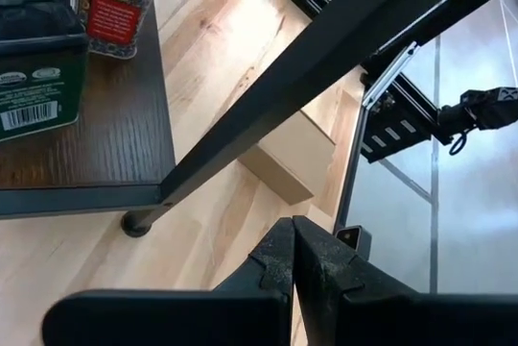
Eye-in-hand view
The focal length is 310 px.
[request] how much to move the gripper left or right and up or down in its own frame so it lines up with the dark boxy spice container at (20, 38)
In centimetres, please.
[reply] left 11.9 cm, up 6.6 cm
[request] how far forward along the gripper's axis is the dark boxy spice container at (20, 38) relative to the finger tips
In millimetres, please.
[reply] 55 mm
